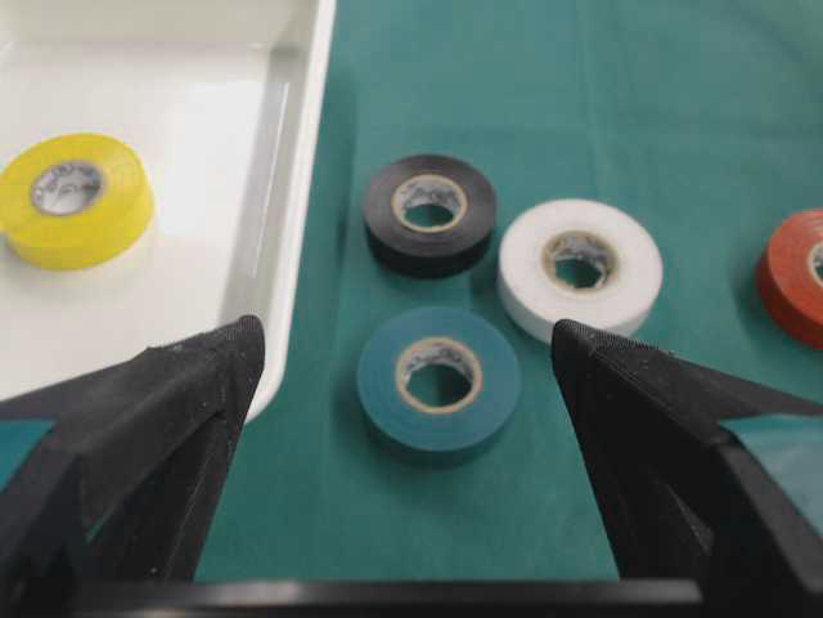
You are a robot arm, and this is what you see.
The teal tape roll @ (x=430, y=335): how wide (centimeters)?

6.9 centimeters

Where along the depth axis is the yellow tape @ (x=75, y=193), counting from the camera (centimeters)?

41.4 centimeters

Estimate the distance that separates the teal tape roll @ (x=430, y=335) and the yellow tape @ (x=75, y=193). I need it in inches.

7.8 inches

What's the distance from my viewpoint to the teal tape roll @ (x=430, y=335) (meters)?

0.365 meters

